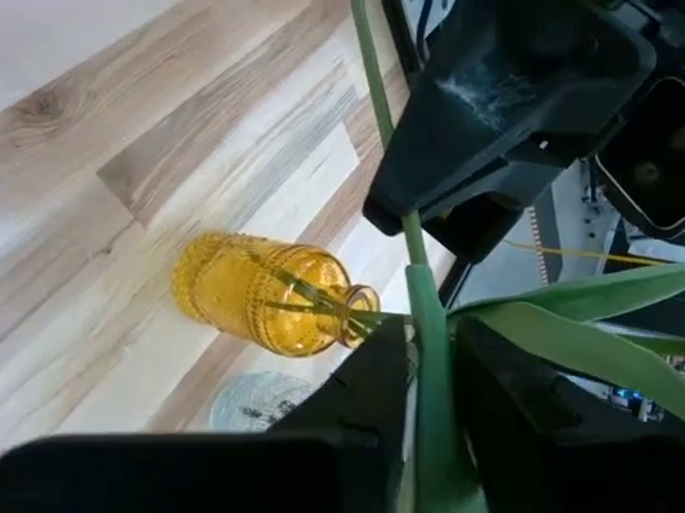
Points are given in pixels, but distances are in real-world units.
Distance from point (207, 22) to point (367, 368)? No need to be exact. Write numbers in words.
Answer:
twenty-nine centimetres
Point (367, 368) — depth? No need to be exact. Write numbers in words.
Answer:
eight centimetres
Looking at this photo, what's the depth of point (505, 460)? No need to be exact. Write numbers in words.
Answer:
seven centimetres
From where the camera stands, is point (207, 22) or point (291, 322) closer?
Answer:
point (291, 322)
which of point (360, 170) and point (310, 324) does the camera see from farther away
Answer:
point (360, 170)
Estimate the distance from the camera to point (44, 26). No need to be exact. Write numbers in words.
Answer:
twenty-three centimetres
How far off is point (310, 324) from point (360, 170)? No need to be exact. Write numbers in words.
Answer:
twenty-one centimetres
